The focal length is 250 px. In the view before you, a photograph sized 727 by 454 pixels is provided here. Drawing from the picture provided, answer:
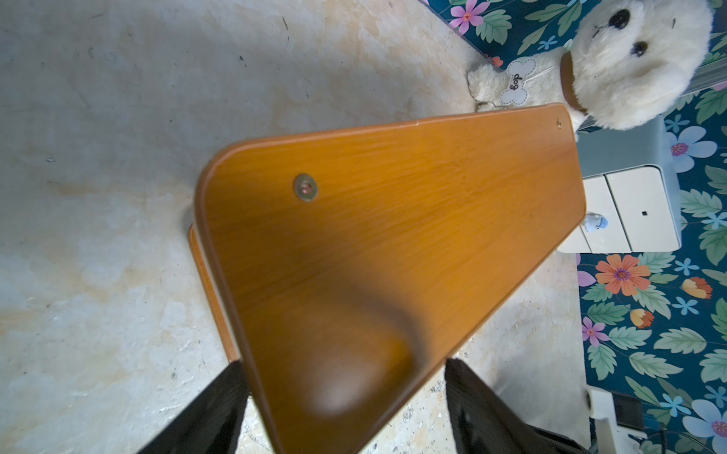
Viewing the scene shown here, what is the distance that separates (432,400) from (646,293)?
0.646 metres

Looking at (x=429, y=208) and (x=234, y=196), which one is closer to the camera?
(x=234, y=196)

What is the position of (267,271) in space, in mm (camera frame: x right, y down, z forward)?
(-23, 11, 70)

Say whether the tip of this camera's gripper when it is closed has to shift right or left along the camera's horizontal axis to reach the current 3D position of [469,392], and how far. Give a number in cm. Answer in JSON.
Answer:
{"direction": "right", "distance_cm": 3.6}

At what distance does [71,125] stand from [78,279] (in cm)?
8.8

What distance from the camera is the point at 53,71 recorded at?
153mm

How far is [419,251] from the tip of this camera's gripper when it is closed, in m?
0.051

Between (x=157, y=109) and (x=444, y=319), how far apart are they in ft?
0.734

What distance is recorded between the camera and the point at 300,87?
0.801 feet

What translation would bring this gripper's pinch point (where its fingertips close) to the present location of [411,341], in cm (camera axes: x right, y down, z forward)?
(2.3, -1.0, 0.3)

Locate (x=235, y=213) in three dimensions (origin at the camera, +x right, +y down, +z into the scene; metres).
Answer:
(-0.031, -0.004, 0.067)

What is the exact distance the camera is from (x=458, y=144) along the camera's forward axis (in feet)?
0.425

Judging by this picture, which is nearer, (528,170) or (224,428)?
(224,428)

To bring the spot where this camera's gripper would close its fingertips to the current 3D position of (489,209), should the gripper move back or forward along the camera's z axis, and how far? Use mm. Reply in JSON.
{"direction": "forward", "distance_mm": 45}

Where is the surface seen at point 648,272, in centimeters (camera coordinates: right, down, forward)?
(68.6, 9.5, 58.5)

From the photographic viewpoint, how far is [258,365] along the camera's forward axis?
0.221ft

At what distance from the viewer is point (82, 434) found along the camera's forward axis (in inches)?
5.77

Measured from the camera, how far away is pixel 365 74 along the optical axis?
292 millimetres

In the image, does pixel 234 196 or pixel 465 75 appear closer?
pixel 234 196

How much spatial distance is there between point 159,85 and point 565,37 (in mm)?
622

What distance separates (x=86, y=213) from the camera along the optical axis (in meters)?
0.155

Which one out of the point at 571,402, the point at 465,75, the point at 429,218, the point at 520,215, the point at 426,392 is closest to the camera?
the point at 429,218

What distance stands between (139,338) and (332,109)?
0.238 meters

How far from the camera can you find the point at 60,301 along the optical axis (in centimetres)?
14.6

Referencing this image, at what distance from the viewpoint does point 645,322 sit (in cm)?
57.5

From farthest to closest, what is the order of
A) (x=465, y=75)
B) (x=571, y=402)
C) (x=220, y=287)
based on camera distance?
(x=571, y=402) → (x=465, y=75) → (x=220, y=287)

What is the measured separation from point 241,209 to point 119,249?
15.2 cm
